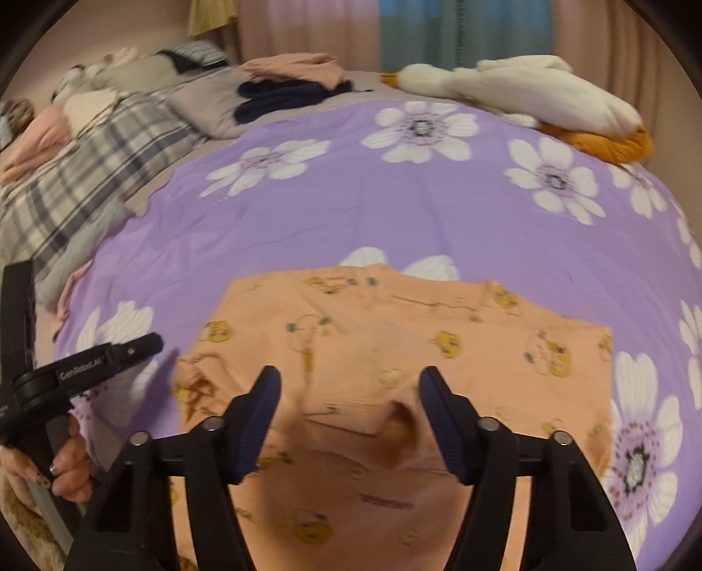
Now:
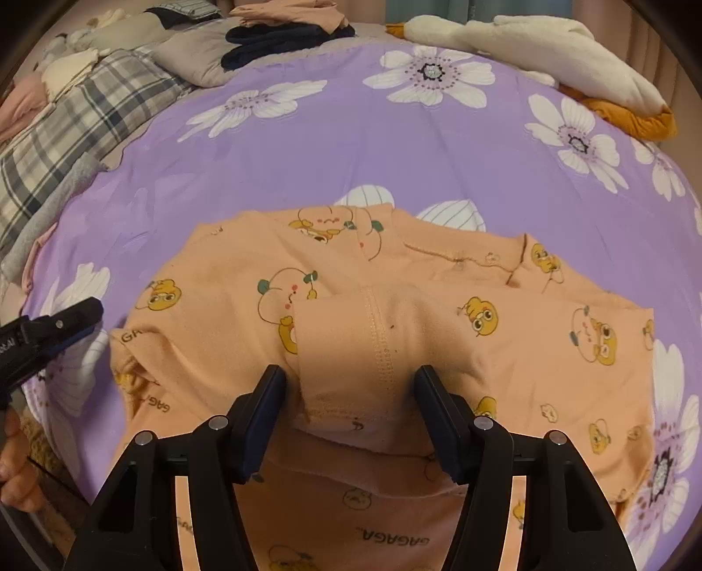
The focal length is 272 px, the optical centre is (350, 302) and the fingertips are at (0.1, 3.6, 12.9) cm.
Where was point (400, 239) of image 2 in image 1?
[388, 291]
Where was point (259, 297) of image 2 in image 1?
[287, 334]
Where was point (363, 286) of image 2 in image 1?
[361, 326]
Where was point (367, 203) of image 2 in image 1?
[363, 263]
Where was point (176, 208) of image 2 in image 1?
[209, 261]
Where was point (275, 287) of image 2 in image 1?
[299, 328]
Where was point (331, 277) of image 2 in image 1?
[339, 321]
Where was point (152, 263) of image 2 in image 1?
[194, 307]
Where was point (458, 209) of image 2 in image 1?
[436, 263]
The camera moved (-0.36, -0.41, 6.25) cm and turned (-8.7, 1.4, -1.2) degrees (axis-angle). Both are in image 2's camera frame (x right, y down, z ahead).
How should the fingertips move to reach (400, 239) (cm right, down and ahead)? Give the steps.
Match in image 1: (388, 291)
Lens distortion: too large to triangulate
Depth by eye ≈ 17.2 cm
Right of the camera ≈ 3.3 cm
Down from the camera ≈ -4.1 cm
Offset = (right, down, depth) − fingertips = (3.3, -4.1, 17.2) − (0.1, 3.6, 12.9) = (3.2, -7.7, 4.3) cm
Between the fingers? no
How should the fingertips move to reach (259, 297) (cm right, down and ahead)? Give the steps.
Match in image 1: (287, 334)
Lens distortion: too large to triangulate
Depth by eye ≈ 13.5 cm
Right of the camera ≈ -4.7 cm
Down from the camera ≈ -0.3 cm
Offset = (right, down, depth) − fingertips = (-4.7, -0.3, 13.5) − (0.1, 3.6, 12.9) = (-4.8, -3.9, 0.6) cm
Between the fingers? no
